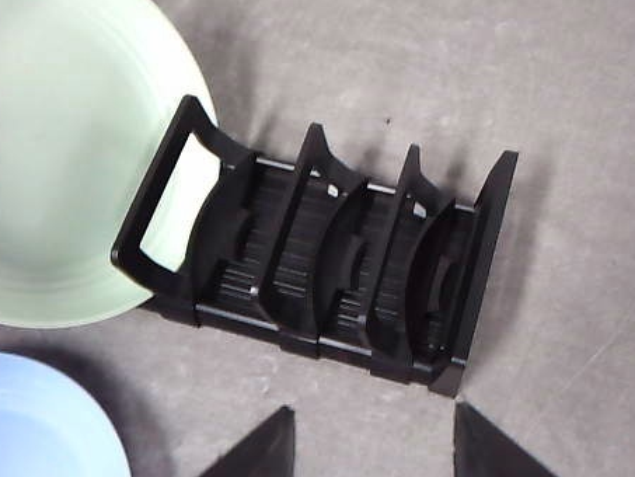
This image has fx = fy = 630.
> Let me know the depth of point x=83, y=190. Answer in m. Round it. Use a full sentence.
The photo places point x=83, y=190 at a depth of 0.38 meters.
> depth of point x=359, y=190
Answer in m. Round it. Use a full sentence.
Point x=359, y=190 is at a depth of 0.38 meters.
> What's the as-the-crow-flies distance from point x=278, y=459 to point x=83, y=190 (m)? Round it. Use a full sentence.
A string stretched from point x=278, y=459 to point x=83, y=190 would measure 0.31 meters.
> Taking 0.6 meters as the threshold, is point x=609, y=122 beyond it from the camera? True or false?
false
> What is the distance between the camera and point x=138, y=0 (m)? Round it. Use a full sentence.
The z-distance from the camera to point x=138, y=0 is 0.38 meters.
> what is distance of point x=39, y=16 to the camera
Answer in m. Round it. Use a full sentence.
The z-distance from the camera to point x=39, y=16 is 0.36 meters.
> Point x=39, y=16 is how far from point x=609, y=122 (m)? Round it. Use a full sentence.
The estimated distance from point x=39, y=16 to point x=609, y=122 is 0.35 meters.
